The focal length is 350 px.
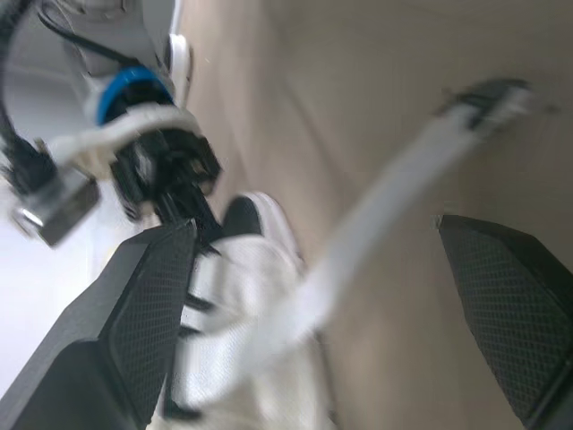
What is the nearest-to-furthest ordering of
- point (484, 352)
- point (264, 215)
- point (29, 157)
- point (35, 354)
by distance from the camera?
point (35, 354), point (484, 352), point (29, 157), point (264, 215)

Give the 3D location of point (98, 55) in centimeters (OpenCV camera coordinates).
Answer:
(-11.8, -9.9, 21.9)

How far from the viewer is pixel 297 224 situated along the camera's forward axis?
219mm

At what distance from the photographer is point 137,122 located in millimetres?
205

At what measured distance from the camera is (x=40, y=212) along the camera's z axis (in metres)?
0.172

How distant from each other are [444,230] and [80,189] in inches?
7.25

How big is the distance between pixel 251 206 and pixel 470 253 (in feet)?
0.532

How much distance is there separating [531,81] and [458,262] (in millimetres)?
57

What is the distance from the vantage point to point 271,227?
0.722 ft

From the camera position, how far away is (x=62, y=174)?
7.31 inches

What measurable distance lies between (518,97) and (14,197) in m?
0.211

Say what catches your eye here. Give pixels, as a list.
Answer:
- long white strap (375, 213)
- blue ring (134, 85)
- tan table (403, 375)
- white sandal (241, 359)
- black wire (17, 144)

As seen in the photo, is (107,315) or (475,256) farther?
(475,256)

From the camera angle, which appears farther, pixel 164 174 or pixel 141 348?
pixel 164 174

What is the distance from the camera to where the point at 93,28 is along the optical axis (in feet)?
0.726

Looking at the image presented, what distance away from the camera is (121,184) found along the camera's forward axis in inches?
8.05

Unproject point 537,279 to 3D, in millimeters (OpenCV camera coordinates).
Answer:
(46, 12, 64)

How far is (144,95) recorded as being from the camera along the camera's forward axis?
0.227 metres
